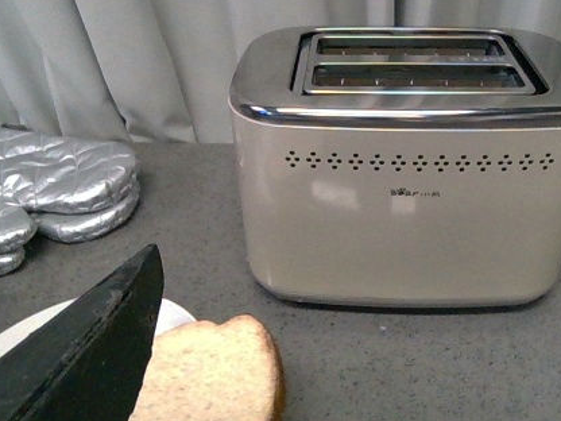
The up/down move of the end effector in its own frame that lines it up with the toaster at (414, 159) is 11 cm down.
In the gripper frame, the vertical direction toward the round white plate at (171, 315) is down.
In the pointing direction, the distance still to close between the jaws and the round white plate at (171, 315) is 21 cm.
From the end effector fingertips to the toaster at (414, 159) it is 23 cm.
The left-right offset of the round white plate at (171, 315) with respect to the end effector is 13 cm to the left.
